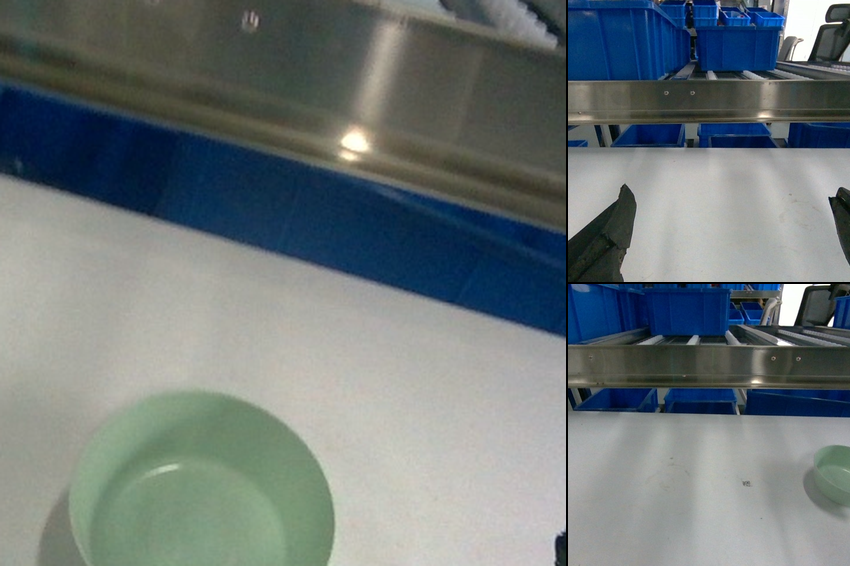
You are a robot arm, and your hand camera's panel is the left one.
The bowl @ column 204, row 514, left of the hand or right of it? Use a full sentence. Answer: To line up with the bowl @ column 204, row 514, the gripper must shift left.
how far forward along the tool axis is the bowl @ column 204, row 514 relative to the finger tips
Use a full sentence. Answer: In the gripper's forward direction, the gap from the tips to the bowl @ column 204, row 514 measures 18.9 cm.
